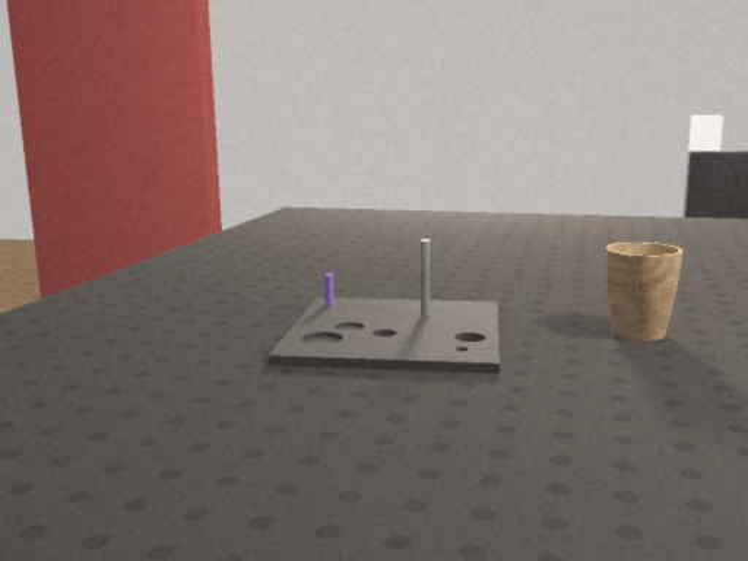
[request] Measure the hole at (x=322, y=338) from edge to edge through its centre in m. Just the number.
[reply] 0.034
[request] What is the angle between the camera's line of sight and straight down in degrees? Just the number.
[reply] 77
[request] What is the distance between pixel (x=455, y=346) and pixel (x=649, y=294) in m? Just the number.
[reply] 0.164
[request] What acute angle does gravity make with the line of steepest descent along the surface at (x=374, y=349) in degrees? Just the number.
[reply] 90
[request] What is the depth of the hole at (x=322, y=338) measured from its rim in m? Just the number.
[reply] 0.005
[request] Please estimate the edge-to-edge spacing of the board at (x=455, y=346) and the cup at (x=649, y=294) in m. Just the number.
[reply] 0.094
